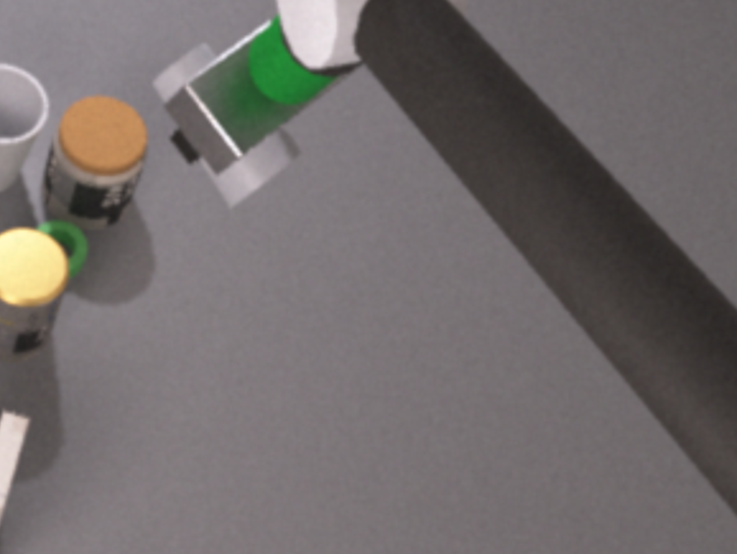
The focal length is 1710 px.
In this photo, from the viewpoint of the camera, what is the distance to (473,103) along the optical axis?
34.54 inches

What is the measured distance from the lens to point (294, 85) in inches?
42.23

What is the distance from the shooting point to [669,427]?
0.77 meters

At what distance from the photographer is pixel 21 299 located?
4.560 feet

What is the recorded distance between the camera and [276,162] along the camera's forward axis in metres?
1.20

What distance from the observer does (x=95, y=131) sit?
149.8cm

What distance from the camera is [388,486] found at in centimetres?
153.2
